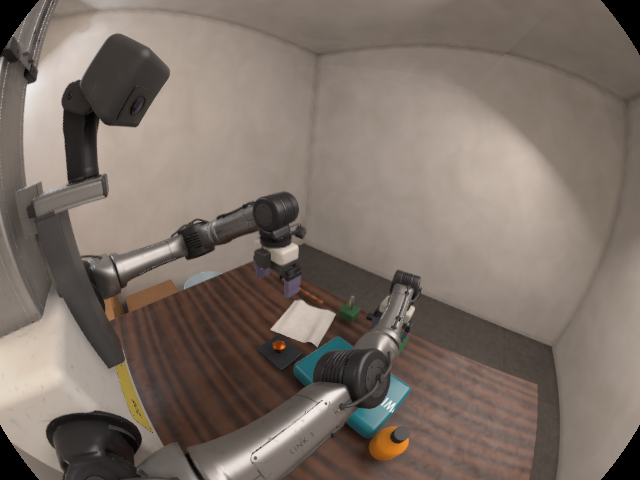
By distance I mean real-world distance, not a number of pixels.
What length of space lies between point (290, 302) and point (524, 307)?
86.48 inches

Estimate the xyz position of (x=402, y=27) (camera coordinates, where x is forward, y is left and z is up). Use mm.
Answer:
(1154, -685, 1763)

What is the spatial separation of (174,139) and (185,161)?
0.21 m

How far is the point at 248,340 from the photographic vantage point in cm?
64.1

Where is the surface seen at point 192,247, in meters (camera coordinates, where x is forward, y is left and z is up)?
(0.555, 0.358, -0.021)

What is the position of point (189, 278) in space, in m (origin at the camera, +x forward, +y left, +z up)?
(1.829, 1.228, -0.362)

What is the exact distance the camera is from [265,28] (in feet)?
4.44

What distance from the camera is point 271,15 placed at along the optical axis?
1.13 metres

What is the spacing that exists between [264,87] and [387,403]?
7.878ft

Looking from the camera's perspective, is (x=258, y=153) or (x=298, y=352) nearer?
(x=298, y=352)

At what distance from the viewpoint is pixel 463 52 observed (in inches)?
45.89

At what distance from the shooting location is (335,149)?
2.34 meters

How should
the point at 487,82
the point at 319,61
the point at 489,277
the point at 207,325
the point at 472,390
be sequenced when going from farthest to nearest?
the point at 319,61
the point at 489,277
the point at 487,82
the point at 207,325
the point at 472,390

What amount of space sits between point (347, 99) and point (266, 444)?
2581mm

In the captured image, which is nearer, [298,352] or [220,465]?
[220,465]

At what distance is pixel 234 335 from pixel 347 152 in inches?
83.57

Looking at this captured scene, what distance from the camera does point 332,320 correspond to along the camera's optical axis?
2.515 ft

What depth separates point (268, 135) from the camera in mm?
2028

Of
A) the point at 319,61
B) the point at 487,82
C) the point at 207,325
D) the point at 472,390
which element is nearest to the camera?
the point at 472,390

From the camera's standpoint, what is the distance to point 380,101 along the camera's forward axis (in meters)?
1.85

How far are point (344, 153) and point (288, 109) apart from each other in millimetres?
782

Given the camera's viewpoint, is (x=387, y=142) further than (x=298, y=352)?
Yes

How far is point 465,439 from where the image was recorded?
1.052 ft
